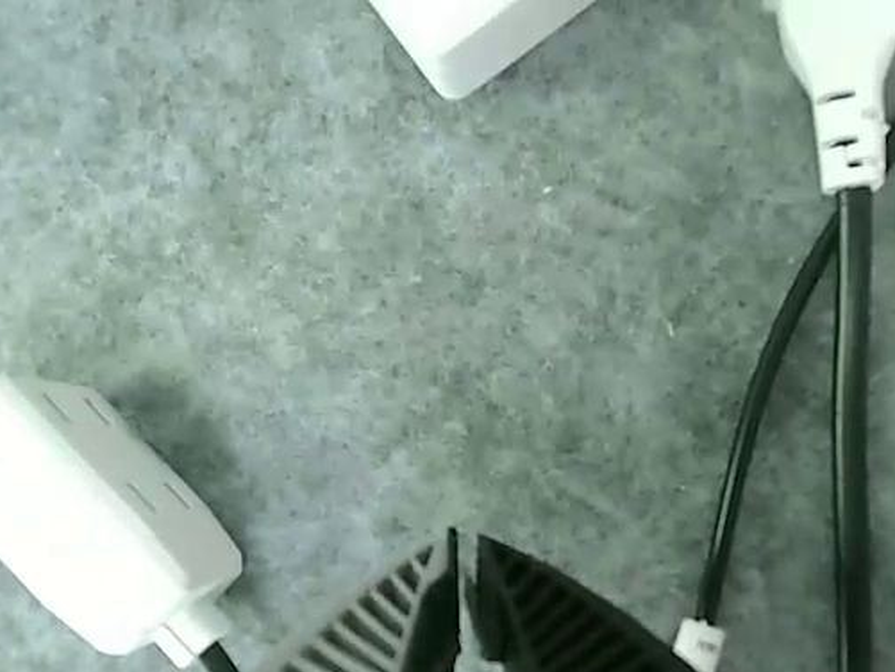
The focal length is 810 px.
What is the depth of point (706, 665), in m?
0.14
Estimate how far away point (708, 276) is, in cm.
14.1
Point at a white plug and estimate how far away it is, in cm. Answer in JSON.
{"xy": [93, 522], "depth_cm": 13.1}
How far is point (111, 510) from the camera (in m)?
0.13
